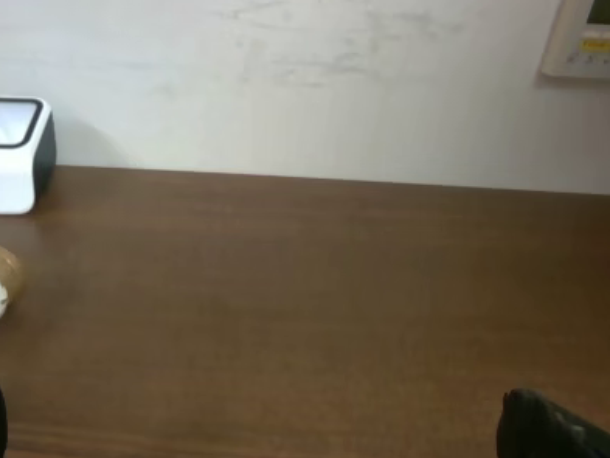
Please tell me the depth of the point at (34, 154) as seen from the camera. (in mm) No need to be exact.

475 mm.

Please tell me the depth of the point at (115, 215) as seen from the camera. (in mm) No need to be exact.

502 mm.

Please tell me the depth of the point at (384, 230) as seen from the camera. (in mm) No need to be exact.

536 mm.

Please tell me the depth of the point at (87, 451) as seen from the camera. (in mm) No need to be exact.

265 mm.

